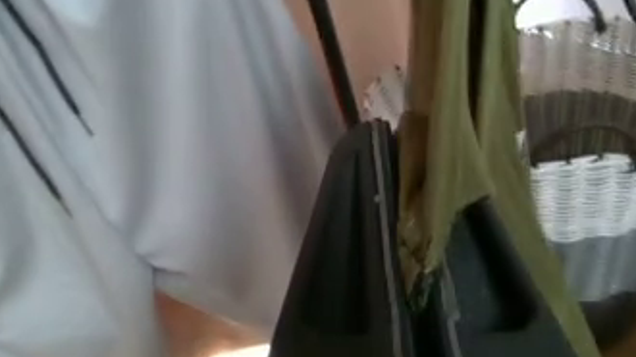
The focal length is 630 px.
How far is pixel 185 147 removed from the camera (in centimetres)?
49.2

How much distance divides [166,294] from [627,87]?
75.6 cm

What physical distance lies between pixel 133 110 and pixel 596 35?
748mm

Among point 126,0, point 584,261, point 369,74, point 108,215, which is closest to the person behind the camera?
point 126,0

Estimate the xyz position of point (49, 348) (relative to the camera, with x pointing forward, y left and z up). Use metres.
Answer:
(0.649, 0.272, -0.171)

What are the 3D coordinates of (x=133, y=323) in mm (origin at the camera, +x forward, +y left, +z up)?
(644, 185, -145)

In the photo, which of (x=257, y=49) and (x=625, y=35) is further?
(x=625, y=35)

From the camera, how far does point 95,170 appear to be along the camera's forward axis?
0.505 metres

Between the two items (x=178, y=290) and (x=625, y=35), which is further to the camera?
(x=625, y=35)

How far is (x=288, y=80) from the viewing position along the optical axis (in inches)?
17.47

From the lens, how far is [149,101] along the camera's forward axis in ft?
1.499

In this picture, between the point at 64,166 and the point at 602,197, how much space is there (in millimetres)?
590

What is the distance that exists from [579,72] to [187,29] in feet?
2.491

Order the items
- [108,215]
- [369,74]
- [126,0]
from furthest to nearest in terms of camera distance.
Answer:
[369,74] → [108,215] → [126,0]

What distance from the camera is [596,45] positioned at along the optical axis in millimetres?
942

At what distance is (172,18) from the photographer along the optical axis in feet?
1.330

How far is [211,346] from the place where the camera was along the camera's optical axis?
1.060 meters

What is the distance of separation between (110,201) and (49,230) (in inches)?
2.92

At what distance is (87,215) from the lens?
53.4 centimetres

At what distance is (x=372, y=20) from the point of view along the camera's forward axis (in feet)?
3.661

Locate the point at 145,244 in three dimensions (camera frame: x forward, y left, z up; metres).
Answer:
(0.565, 0.153, -0.057)

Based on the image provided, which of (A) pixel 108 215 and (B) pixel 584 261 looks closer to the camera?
(A) pixel 108 215

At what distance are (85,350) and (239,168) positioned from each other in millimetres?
300
